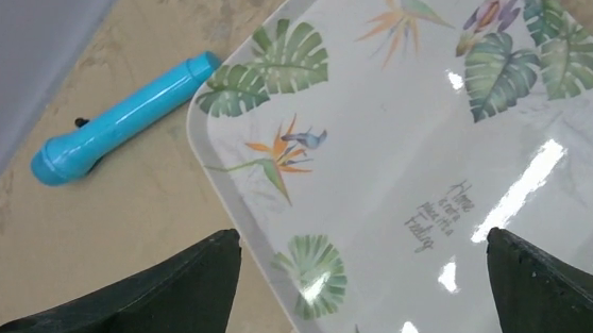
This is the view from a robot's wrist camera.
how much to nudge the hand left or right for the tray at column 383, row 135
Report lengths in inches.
Just about 0.7 in right.
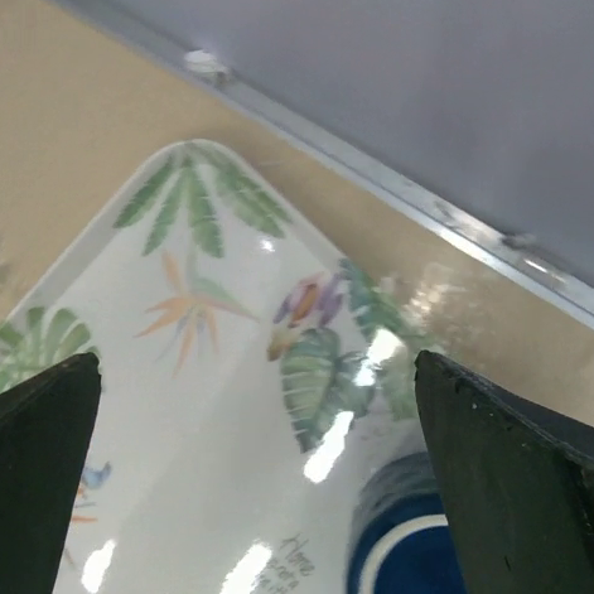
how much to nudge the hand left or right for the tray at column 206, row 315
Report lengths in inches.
Just about 1.2 in left.
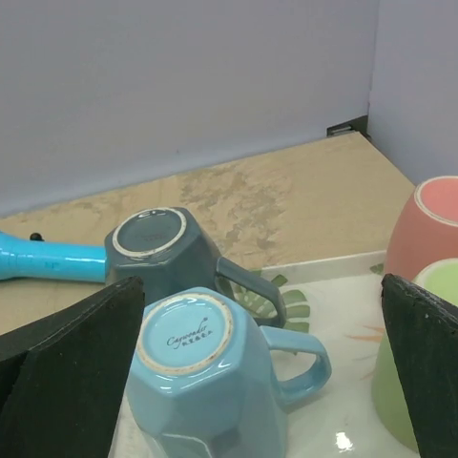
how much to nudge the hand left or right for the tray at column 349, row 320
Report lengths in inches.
Just about 2.7 in right.
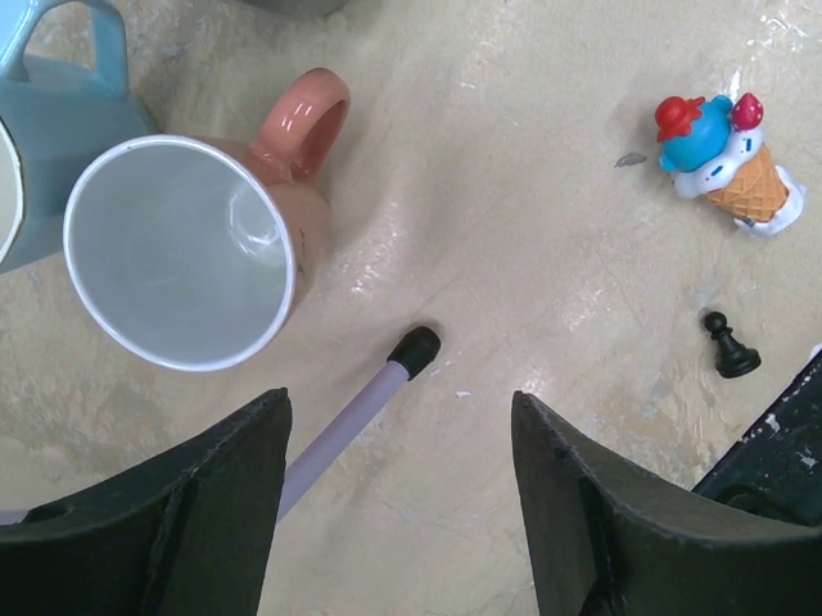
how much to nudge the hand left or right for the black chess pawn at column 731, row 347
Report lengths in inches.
Just about 6.2 in right.
